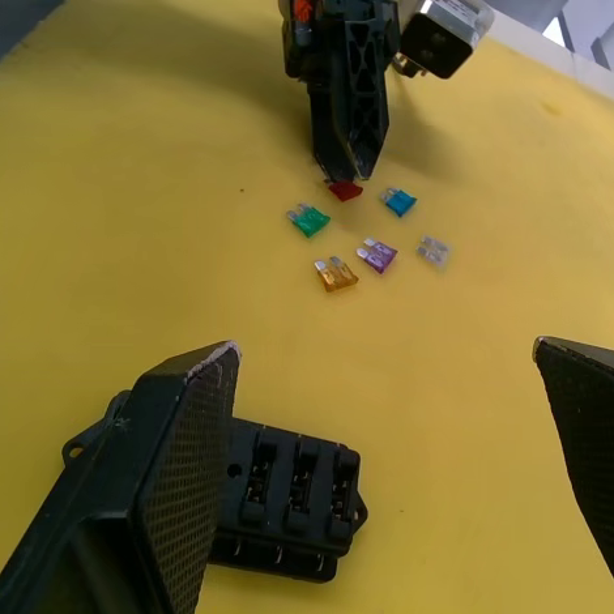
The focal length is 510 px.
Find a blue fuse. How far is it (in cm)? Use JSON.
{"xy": [399, 201], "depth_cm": 30.5}
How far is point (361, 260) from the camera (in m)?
0.272
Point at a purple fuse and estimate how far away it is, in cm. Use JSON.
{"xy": [375, 254], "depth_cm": 27.5}
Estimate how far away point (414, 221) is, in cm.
30.5
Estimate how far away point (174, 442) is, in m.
0.067
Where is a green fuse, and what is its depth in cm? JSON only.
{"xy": [308, 218], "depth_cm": 26.9}
